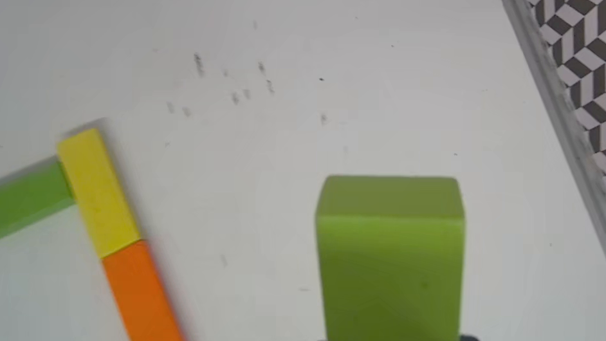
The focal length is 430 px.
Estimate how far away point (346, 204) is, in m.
0.073
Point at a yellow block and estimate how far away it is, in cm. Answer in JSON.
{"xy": [99, 190], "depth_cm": 32.4}
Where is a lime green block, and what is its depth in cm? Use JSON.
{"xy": [392, 266], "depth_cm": 7.3}
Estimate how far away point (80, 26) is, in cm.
36.8
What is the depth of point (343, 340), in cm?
7.9
